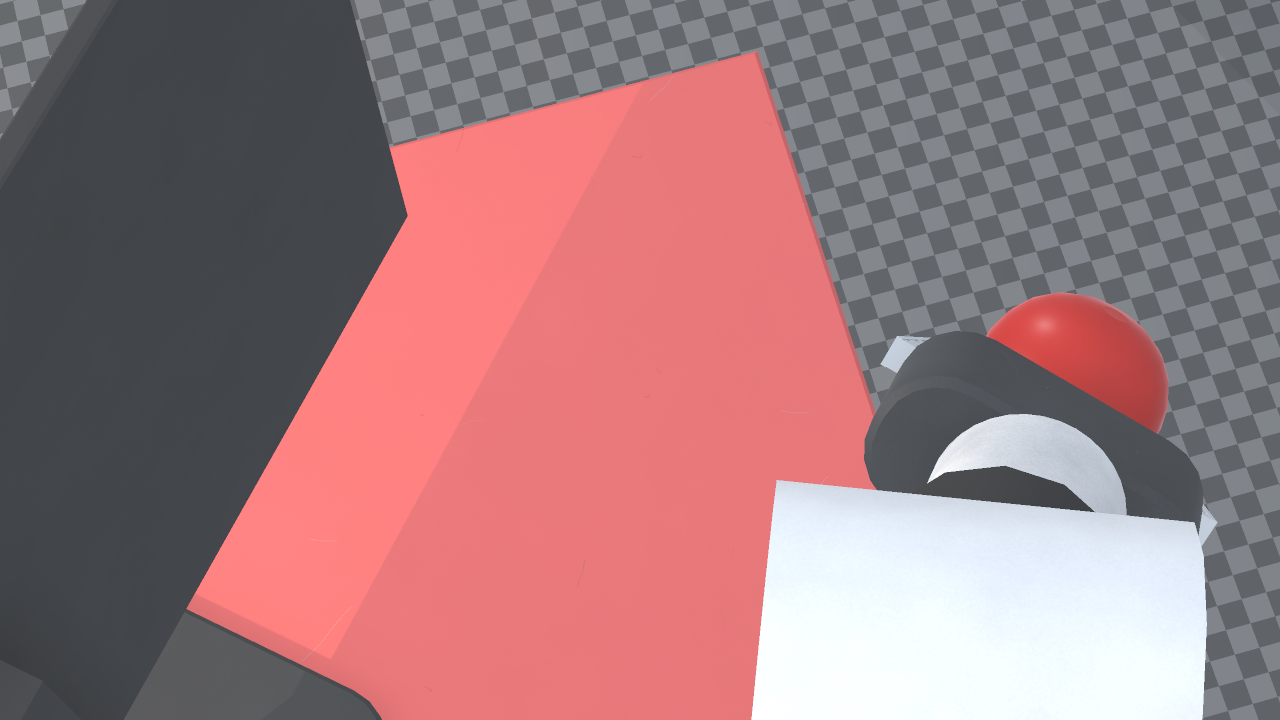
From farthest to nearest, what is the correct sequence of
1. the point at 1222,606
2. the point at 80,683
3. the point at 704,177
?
the point at 1222,606 → the point at 704,177 → the point at 80,683

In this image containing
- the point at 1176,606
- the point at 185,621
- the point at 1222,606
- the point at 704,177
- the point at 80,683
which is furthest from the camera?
the point at 1222,606

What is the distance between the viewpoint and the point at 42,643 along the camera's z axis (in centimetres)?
91.8

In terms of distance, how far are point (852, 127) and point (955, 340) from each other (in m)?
1.210

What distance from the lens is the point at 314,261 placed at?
1019 millimetres

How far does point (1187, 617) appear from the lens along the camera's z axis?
26.61 inches

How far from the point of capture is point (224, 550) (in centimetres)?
115.9

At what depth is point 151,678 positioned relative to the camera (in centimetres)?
113.0

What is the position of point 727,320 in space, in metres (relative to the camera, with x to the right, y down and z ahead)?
(0.039, -0.017, 1.190)

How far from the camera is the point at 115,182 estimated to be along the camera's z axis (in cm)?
80.8

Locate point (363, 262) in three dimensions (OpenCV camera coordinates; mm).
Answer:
(-111, -39, 1079)

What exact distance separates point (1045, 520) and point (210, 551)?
0.442 m

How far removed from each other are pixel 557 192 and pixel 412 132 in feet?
2.945

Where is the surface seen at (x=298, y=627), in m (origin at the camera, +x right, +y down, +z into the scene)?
(-0.145, 0.114, 1.146)

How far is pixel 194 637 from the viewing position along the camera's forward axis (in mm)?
1135

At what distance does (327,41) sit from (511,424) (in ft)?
0.941

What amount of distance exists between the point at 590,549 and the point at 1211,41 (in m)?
1.108

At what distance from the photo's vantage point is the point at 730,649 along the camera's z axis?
1138 millimetres

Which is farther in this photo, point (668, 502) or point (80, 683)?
point (668, 502)

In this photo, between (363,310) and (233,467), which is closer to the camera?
(233,467)

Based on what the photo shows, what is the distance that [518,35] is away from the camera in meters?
2.121

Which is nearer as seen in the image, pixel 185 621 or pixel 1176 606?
pixel 1176 606

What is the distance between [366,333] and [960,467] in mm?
443
